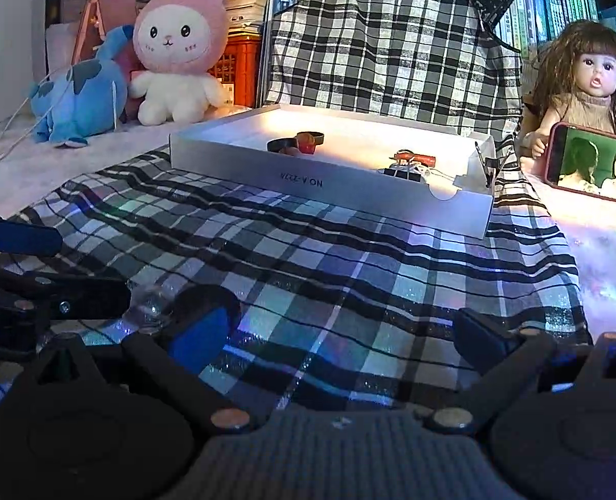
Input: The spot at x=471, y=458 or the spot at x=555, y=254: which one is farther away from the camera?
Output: The spot at x=555, y=254
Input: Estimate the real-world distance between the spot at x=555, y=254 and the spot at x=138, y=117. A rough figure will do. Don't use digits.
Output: Sixty centimetres
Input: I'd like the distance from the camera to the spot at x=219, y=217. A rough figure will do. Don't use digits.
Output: Twenty-seven centimetres
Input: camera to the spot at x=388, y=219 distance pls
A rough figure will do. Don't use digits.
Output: Twenty-eight centimetres
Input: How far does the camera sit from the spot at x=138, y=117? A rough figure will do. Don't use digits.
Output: Fifty-six centimetres
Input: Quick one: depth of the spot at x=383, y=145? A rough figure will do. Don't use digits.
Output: Forty-five centimetres
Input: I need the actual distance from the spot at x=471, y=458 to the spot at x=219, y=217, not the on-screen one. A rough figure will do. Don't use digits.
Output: Twenty-five centimetres
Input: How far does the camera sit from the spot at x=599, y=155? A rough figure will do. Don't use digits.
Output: Thirty-four centimetres
